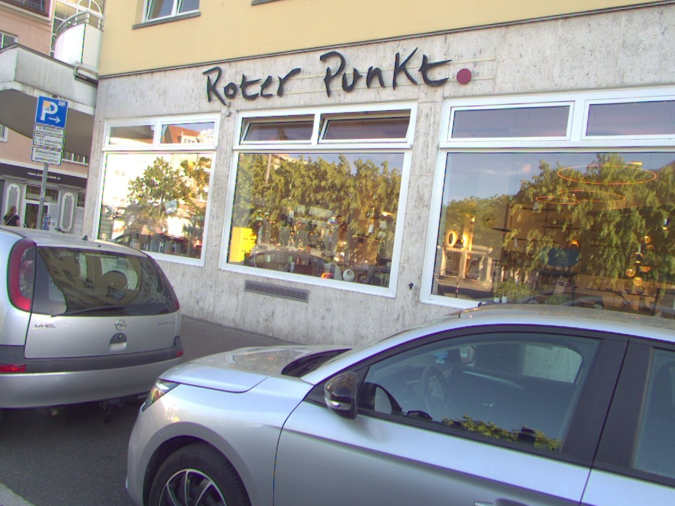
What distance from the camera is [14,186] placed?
78.9 feet

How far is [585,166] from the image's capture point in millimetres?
6169

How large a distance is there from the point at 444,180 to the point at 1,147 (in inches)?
987

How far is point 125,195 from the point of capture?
34.9ft

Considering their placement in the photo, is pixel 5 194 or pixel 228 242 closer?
pixel 228 242

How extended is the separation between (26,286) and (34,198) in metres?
25.7

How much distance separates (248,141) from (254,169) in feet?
1.61

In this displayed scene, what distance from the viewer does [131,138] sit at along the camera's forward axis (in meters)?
10.7

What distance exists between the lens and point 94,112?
33.8 feet

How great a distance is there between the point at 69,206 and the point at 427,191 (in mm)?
24477

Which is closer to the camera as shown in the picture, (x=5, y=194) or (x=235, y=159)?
(x=235, y=159)

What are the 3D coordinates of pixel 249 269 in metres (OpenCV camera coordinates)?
(-1.44, 0.26, 7.96)

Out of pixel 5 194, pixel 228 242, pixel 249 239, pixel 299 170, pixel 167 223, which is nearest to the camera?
pixel 228 242

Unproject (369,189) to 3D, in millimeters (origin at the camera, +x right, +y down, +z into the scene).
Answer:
(827, -1548, 12511)

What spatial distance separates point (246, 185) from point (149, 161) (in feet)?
12.5

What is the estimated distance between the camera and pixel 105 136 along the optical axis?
398 inches

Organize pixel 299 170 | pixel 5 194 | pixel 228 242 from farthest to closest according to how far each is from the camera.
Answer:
pixel 5 194
pixel 299 170
pixel 228 242

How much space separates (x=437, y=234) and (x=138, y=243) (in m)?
6.55

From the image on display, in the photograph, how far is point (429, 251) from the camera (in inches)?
253

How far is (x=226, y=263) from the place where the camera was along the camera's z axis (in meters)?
8.22

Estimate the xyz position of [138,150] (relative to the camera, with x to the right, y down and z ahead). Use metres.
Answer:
(-3.86, -1.90, 9.47)

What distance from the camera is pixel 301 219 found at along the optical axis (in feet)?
97.4

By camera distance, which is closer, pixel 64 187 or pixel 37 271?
pixel 37 271
